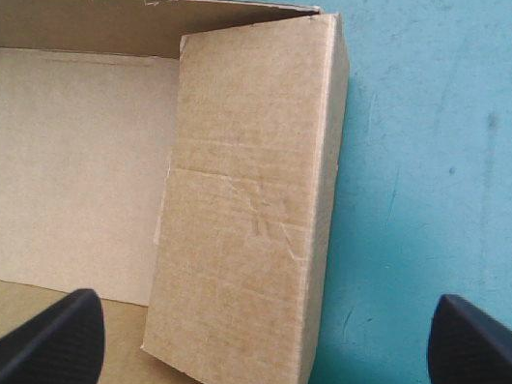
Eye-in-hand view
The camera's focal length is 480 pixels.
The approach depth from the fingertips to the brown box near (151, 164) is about 22.7 cm.
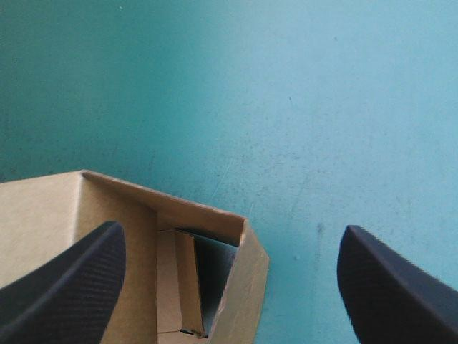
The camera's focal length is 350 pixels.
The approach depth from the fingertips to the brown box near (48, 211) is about 8.1 cm.
